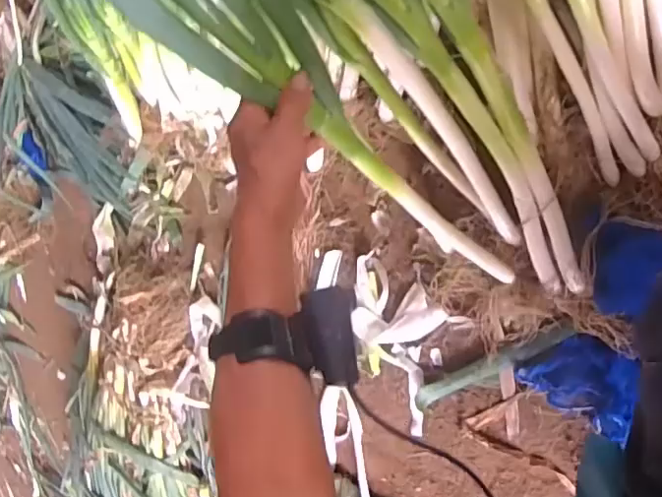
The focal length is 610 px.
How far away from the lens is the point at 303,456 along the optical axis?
1.257ft

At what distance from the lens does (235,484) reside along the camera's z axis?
1.214 feet

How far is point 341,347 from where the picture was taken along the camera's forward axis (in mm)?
418

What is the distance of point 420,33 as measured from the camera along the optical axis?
587 mm

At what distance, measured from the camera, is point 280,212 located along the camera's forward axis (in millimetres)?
463

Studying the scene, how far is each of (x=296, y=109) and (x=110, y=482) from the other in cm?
116.7

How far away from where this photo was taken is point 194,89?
1051 millimetres

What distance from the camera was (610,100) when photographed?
0.588 m

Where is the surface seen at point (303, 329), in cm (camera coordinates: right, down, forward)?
(-2.1, 5.8, 43.7)

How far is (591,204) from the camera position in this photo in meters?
0.661

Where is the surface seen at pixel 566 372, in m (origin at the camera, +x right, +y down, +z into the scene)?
(0.289, 0.165, 0.720)

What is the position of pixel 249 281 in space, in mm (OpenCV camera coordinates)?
(-60, 24, 438)

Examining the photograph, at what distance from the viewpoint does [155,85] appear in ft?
3.667
